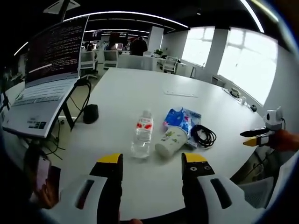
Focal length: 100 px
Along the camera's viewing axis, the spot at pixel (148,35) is 468.3 centimeters out.
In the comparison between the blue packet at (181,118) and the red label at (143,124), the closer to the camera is the red label.
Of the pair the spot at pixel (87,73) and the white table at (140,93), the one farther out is the spot at pixel (87,73).
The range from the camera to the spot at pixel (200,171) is 6.5 centimeters.
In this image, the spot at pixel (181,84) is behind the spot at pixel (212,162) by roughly 61.4 centimeters.
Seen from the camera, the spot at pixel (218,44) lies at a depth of 209.9 centimeters.
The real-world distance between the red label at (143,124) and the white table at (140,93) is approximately 31.1 centimeters.
